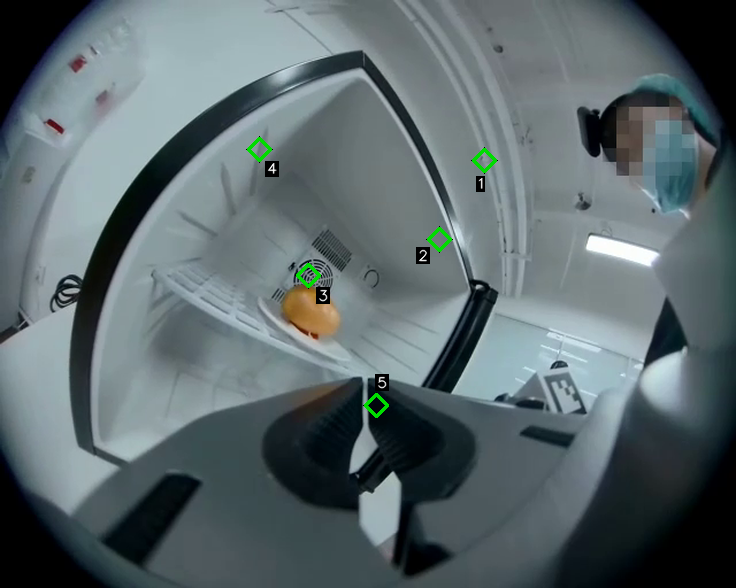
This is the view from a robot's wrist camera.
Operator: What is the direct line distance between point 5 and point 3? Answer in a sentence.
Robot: The actual distance between point 5 and point 3 is close to 273 millimeters.
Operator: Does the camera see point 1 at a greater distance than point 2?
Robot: Yes.
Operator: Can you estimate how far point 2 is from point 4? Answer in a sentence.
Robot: As the crow flies, point 4 to point 2 is 243 millimeters.
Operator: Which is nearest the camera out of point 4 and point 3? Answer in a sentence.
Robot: Between point 3 and point 4, the nearer to the camera turns out to be point 4.
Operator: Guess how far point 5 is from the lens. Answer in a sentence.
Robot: From the lens, point 5 is about 95 millimeters away.
